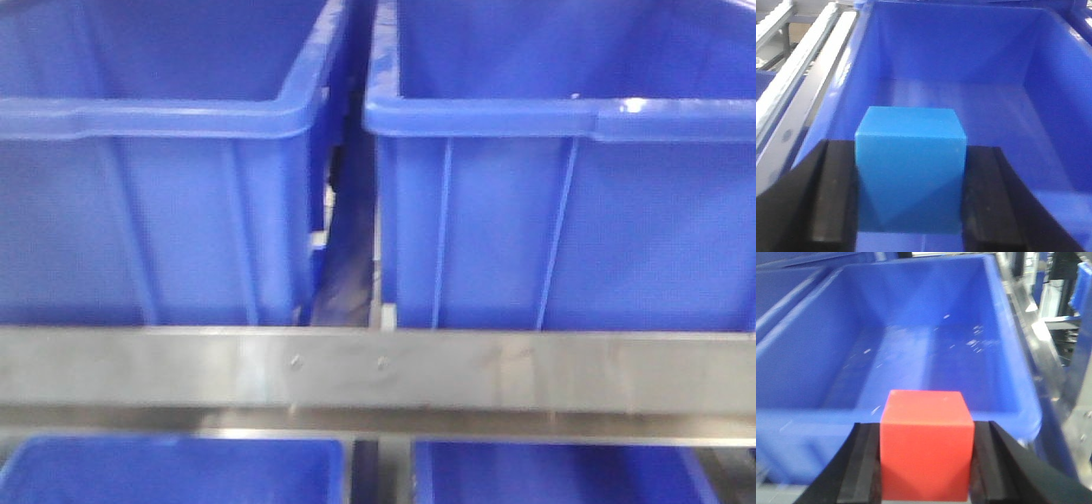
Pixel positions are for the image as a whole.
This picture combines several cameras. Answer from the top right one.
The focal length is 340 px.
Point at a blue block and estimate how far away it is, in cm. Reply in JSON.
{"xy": [910, 171], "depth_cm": 10.5}
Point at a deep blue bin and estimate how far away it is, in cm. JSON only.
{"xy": [977, 76], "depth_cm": 69.0}
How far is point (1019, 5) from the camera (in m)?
0.643
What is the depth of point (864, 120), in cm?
11.4
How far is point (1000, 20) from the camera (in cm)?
63.3
